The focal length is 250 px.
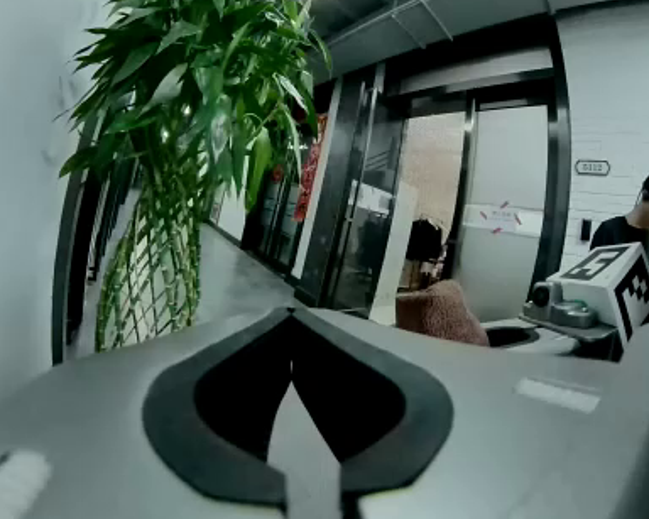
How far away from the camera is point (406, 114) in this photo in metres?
2.880

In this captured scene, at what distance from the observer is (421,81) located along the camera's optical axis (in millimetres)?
2487

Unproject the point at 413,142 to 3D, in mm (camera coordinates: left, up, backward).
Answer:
(-1163, 1413, -2940)

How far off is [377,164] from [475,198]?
1.119m

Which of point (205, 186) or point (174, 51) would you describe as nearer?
point (174, 51)

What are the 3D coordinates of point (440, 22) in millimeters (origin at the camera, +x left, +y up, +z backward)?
(-1136, 1992, -1568)

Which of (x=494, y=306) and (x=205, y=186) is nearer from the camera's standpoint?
(x=205, y=186)

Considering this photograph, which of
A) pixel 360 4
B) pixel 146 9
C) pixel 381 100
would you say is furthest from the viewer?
pixel 381 100

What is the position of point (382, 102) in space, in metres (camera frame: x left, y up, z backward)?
(-0.753, 1.823, -2.639)

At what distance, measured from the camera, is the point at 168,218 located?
55.6cm

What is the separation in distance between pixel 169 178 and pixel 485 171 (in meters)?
2.715

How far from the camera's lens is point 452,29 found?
1.624 m

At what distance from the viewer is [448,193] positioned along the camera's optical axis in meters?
2.654

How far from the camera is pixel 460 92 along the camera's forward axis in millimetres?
2147

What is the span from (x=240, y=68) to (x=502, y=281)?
2.618 meters

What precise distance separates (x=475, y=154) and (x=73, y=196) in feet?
10.232

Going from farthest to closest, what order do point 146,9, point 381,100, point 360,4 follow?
point 381,100, point 360,4, point 146,9

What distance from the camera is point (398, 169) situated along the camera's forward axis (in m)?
2.952

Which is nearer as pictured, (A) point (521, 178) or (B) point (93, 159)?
(B) point (93, 159)

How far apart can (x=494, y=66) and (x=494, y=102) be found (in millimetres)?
368

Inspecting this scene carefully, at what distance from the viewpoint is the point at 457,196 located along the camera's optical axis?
2.440 metres

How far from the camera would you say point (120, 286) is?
0.563 meters

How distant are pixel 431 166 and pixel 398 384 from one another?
3.194m
